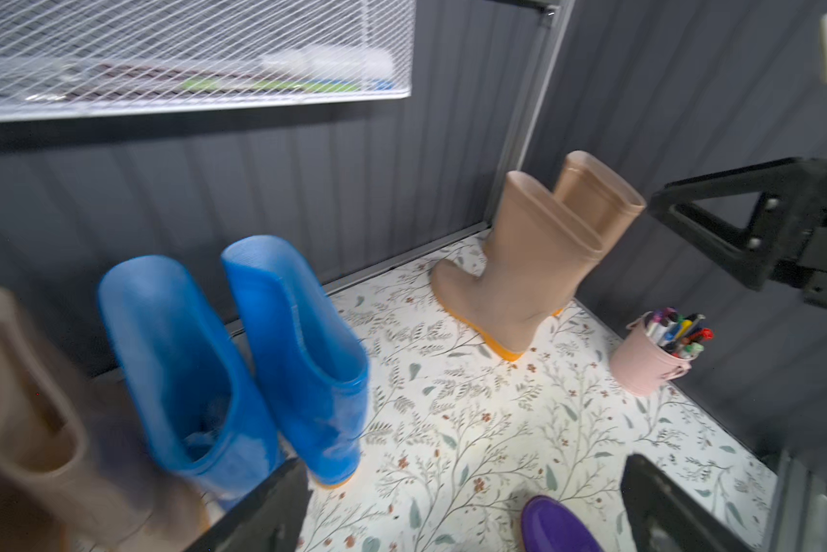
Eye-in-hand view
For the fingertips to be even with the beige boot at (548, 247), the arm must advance 33.9 cm.
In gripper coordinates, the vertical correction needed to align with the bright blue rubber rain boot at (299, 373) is 7.3 cm down.
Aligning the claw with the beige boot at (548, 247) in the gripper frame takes 11.2 cm right and 6.2 cm down.
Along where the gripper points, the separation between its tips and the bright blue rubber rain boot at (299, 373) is 12.4 cm.
